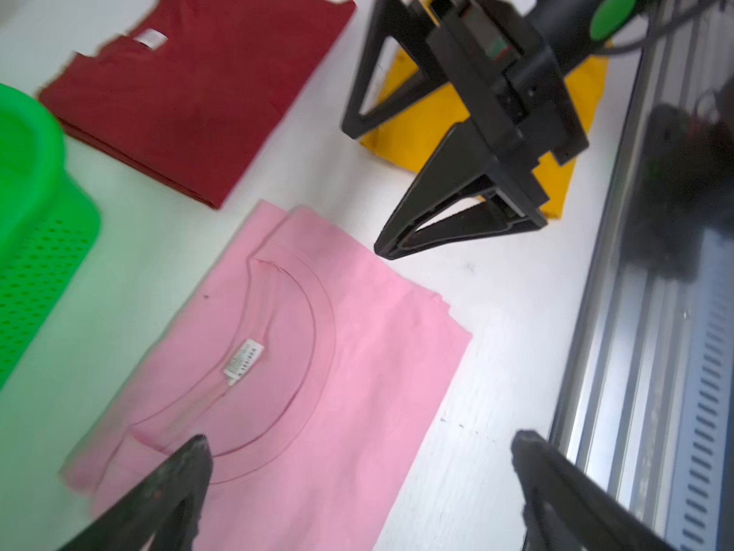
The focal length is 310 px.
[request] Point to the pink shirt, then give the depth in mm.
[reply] (312, 358), 267 millimeters
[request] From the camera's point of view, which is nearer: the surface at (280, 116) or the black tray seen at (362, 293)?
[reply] I can't find the black tray in this picture.
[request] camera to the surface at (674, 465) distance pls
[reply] 268 millimeters
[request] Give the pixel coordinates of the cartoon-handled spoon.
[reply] There isn't a cartoon-handled spoon in this view.
